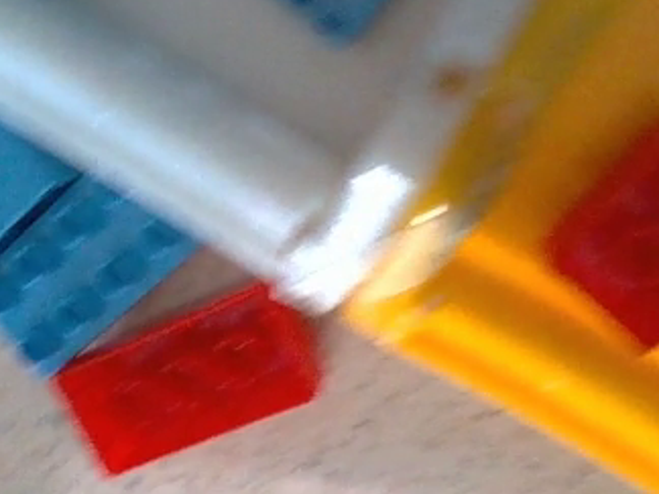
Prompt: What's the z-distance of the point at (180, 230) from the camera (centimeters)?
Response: 19.2cm

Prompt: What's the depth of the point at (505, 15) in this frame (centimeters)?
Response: 11.3cm

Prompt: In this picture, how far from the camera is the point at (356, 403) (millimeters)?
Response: 217mm

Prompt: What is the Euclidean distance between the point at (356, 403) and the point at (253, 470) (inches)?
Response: 1.5in

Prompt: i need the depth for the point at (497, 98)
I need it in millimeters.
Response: 118mm

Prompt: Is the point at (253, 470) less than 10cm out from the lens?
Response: no

